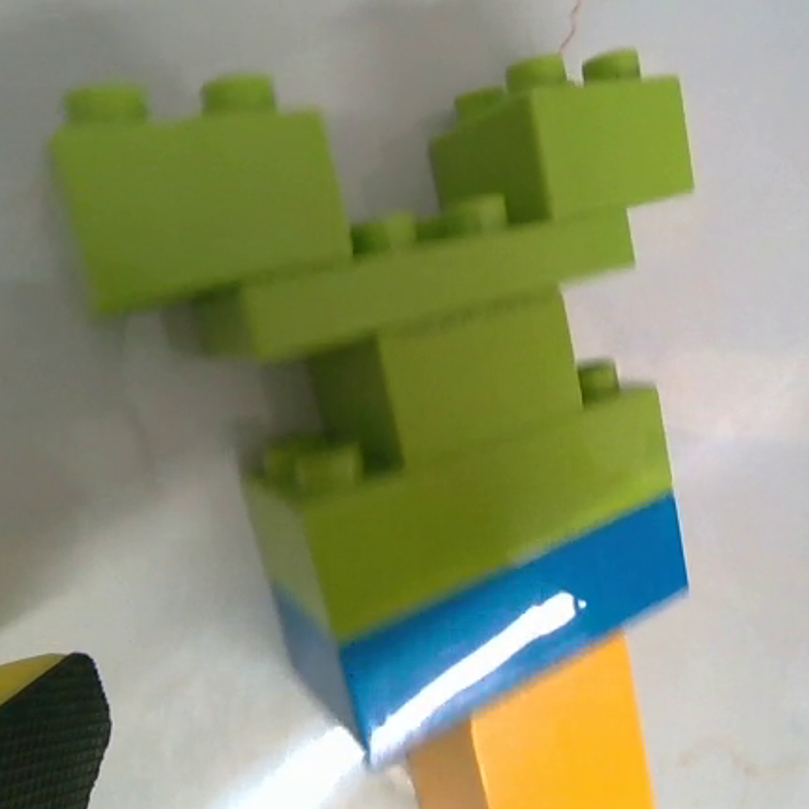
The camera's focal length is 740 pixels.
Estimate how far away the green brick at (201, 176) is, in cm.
8.9
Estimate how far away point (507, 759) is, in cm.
11.3
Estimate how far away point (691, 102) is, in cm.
16.2
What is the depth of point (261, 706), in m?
0.124
